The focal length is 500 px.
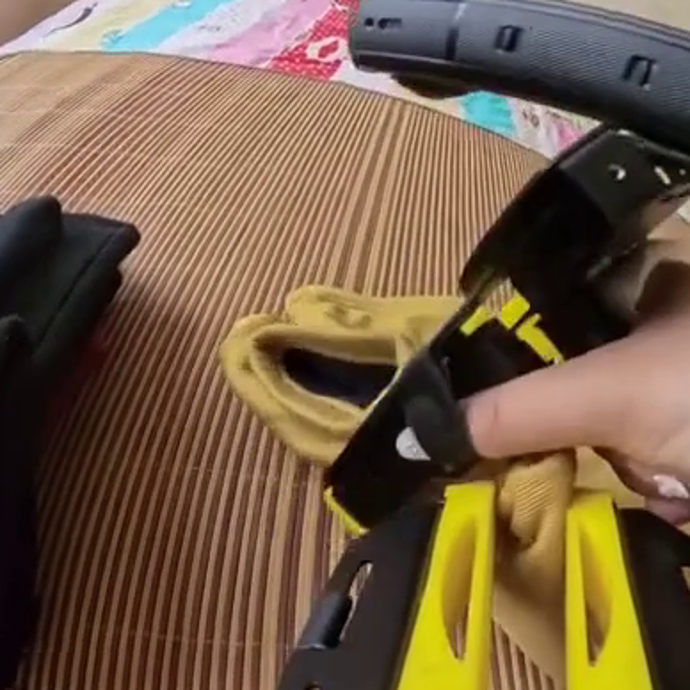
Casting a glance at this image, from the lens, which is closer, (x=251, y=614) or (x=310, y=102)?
(x=251, y=614)

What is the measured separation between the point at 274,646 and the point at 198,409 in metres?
0.14

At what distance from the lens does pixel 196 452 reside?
281 mm

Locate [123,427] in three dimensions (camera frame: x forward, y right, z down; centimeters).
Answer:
(28.8, -13.0, 3.9)

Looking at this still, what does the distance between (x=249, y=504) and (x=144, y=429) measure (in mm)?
79

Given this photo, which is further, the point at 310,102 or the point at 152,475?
the point at 310,102

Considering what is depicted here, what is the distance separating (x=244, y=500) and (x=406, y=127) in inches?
22.02

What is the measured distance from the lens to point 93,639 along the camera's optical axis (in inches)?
7.97

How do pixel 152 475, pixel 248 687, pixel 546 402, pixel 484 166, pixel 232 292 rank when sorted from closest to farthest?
1. pixel 546 402
2. pixel 248 687
3. pixel 152 475
4. pixel 232 292
5. pixel 484 166

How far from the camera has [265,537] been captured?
24.9 centimetres

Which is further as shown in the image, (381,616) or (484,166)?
(484,166)

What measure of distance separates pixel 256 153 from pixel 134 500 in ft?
1.27

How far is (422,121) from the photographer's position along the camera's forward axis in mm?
694

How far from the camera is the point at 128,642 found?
20.4 centimetres

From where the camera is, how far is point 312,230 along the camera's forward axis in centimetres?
45.2

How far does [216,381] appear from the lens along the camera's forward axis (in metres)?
0.32

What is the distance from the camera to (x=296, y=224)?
0.45 meters

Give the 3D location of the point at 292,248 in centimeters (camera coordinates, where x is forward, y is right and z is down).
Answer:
(42.8, -4.5, -7.9)

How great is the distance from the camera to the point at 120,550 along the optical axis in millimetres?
238

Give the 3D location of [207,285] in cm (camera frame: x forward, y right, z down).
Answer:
(38.1, -10.1, -4.6)

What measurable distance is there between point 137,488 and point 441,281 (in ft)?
0.95

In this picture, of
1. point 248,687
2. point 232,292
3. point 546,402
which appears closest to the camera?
point 546,402

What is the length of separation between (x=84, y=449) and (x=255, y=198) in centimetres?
27.5
